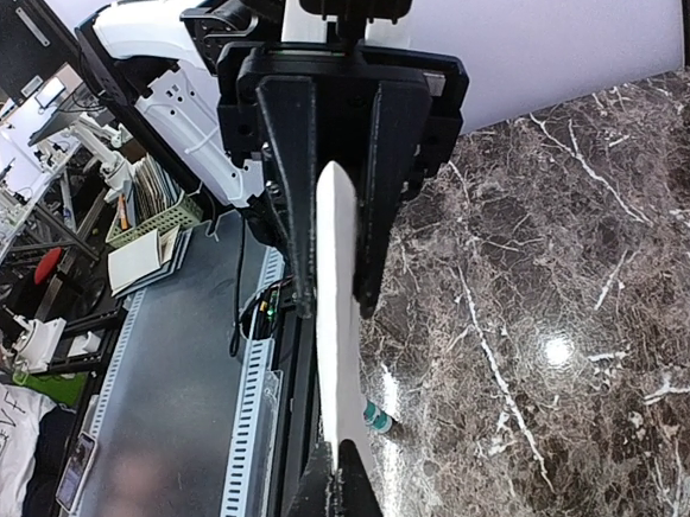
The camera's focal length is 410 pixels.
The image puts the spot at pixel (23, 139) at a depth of 281.7cm.
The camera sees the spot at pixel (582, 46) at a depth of 52.1cm.
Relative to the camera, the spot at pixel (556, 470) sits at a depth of 29.5cm.
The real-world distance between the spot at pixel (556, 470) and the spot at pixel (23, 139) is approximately 422.5cm.
